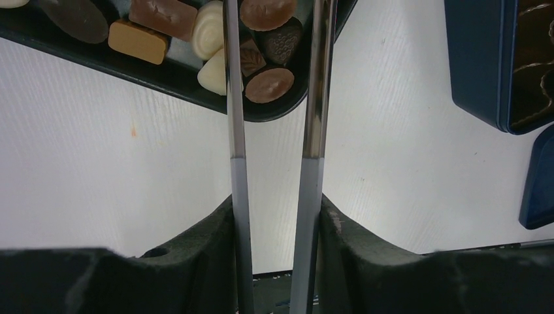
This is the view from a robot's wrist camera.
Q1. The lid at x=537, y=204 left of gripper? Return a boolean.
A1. false

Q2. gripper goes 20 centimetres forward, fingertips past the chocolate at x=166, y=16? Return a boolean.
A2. true

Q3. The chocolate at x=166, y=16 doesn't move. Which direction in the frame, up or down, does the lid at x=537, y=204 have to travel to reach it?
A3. up

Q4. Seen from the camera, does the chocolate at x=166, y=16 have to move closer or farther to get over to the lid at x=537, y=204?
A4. farther

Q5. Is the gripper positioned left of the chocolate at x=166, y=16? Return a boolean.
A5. false

